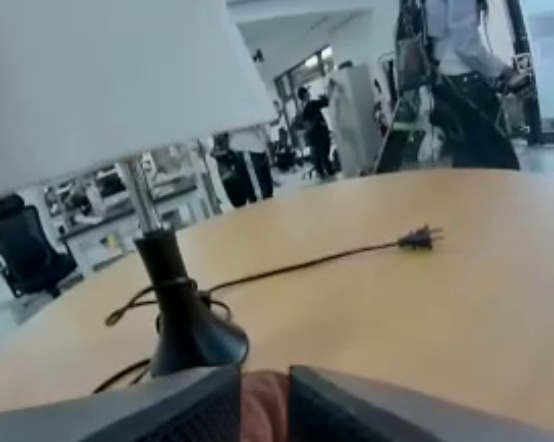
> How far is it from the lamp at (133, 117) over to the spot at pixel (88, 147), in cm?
Around 2.9 cm.
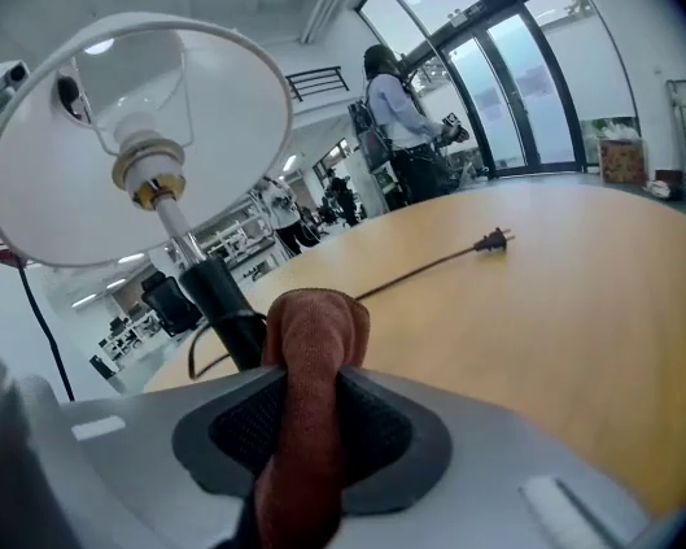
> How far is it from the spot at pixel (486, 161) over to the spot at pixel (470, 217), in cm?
Around 366.7 cm.
